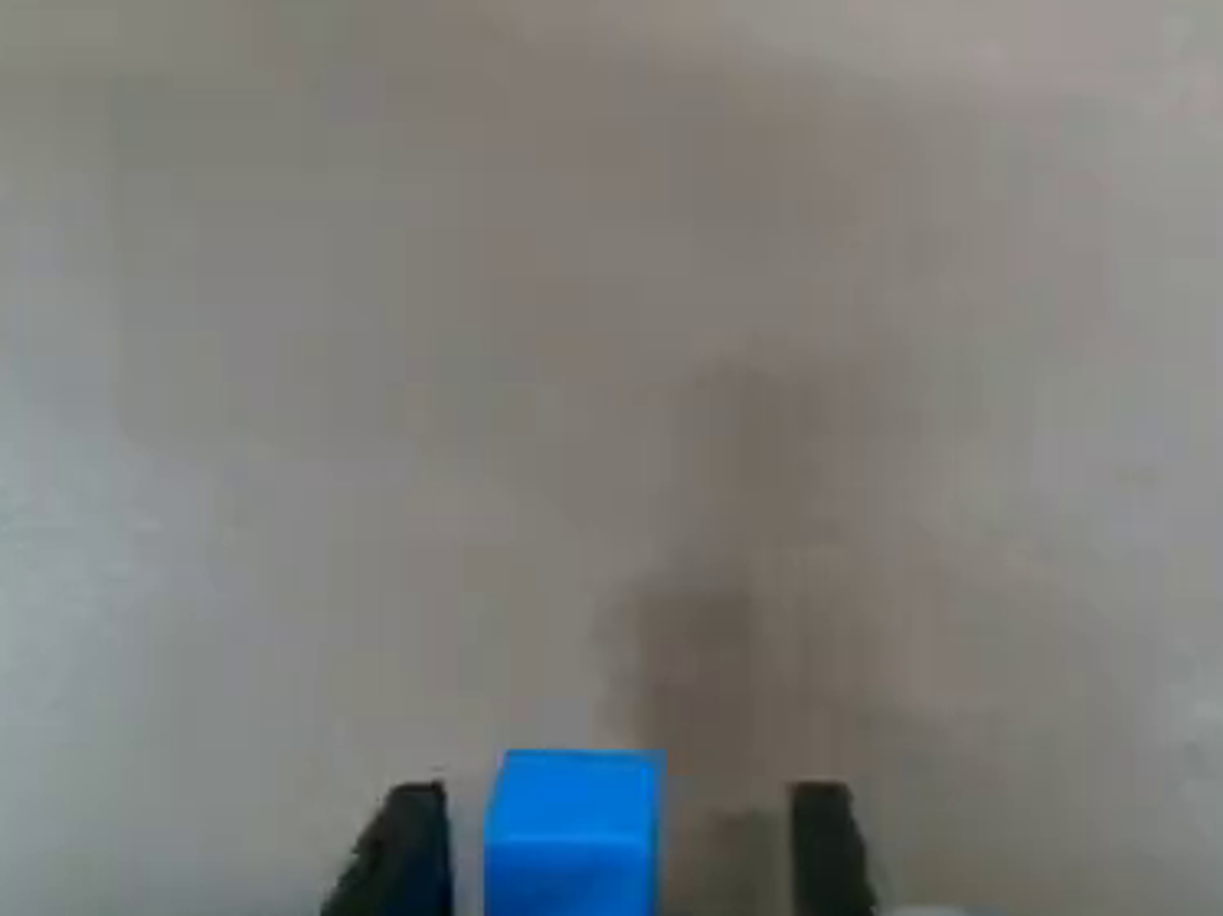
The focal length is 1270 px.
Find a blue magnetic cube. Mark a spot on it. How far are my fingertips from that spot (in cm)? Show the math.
Where the fingertips would meet: at (628, 832), depth ~ 15.6 cm
Blue magnetic cube: at (573, 816), depth ~ 12.6 cm
Ahead = object depth - fingertip depth = 12.6 - 15.6 = -3.0 cm
Right of the fingertips ~ -0.4 cm
Down from the fingertips ~ -1.2 cm
Straight-line distance = sqrt(ahead**2 + right**2 + down**2) = sqrt((-3.0)**2 + (-0.4)**2 + (-1.2)**2) = 3.3 cm
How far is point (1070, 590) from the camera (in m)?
0.17
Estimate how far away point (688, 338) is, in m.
0.16
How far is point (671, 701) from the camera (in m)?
0.18
